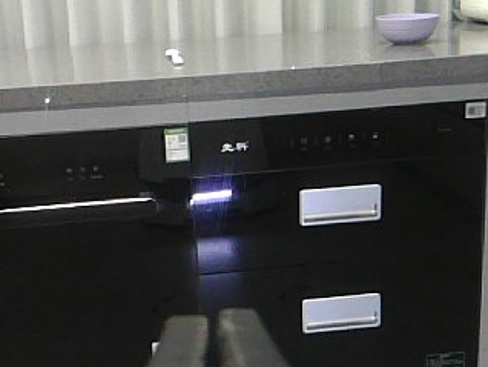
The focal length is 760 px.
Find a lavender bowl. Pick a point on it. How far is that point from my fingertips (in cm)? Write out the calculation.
Where the fingertips would meet: at (208, 361), depth ≈ 12.0 cm
Lavender bowl: at (405, 26), depth ≈ 157.7 cm
Forward = object depth - fingertip depth = 157.7 - 12.0 = 145.7 cm
Right of the fingertips ≈ 41.0 cm
Down from the fingertips ≈ -32.9 cm
Straight-line distance = sqrt(forward^2 + right^2 + down^2) = sqrt(145.7^2 + 41.0^2 + (-32.9)^2) = 154.9 cm
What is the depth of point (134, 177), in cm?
142.9
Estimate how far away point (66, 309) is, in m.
1.48
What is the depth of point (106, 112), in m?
1.39
